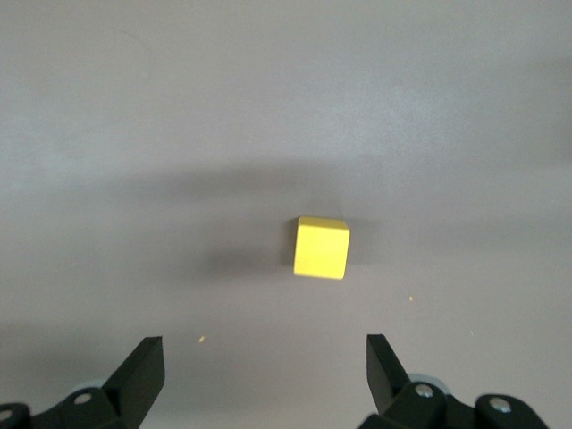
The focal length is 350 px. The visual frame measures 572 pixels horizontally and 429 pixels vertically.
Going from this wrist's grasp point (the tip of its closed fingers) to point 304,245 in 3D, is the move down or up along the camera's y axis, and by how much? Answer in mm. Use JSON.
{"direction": "up", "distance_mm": 32}

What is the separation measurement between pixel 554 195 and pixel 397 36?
0.229m

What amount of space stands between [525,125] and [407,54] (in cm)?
13.8

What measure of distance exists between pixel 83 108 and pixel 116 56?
6.5 centimetres

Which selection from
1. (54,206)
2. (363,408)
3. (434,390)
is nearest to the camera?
(434,390)

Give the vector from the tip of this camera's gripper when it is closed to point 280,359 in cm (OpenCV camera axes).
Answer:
(0.1, 11.0, 24.3)

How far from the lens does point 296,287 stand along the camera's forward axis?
1.274ft

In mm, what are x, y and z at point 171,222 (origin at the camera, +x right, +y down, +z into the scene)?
(-129, 7, 381)

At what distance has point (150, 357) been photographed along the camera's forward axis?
0.136m

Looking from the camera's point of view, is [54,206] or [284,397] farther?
[284,397]

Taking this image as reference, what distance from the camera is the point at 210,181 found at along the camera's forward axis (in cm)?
37.0

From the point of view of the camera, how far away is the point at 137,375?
0.406ft

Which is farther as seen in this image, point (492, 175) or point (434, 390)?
point (492, 175)

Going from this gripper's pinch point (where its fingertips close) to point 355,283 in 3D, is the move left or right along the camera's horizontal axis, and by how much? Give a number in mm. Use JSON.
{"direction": "right", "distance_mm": 85}

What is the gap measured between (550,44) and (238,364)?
0.468 meters

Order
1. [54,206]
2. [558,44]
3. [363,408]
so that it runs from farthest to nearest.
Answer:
[363,408]
[54,206]
[558,44]

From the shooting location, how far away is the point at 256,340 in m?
0.404

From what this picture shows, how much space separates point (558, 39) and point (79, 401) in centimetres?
44.7

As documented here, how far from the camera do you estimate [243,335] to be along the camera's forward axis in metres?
0.403

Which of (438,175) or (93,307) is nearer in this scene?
(438,175)

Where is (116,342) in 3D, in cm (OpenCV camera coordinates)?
(-20.7, 15.3, 41.5)

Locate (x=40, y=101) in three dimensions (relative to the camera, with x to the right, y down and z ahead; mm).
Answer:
(-263, -121, 363)

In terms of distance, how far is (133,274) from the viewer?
0.396 m

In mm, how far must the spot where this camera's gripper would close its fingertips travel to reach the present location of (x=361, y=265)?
234

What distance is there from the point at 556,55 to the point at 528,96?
0.138 feet

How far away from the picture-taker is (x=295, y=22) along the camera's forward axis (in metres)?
0.335

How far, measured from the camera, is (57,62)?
1.162 ft
